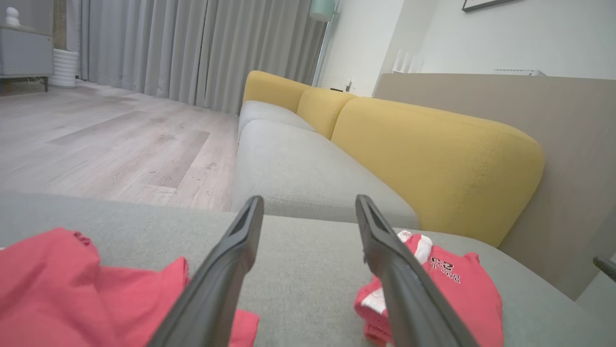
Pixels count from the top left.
true distance the spot at (446, 104) to the shorts located at (457, 289): 111.6 cm
closer to viewer the shorts located at (457, 289) vs the crumpled jersey located at (58, 289): the crumpled jersey
distant one of the spot at (269, 78), the spot at (64, 252): the spot at (269, 78)
depth to the spot at (326, 101): 185.1 cm
the spot at (446, 104) distance to camera: 116.8 cm
the spot at (184, 85) depth value: 301.1 cm
farther of the spot at (167, 114) and the spot at (71, 158): the spot at (167, 114)
3D distance between the crumpled jersey located at (58, 289) and the spot at (167, 114): 258.1 cm
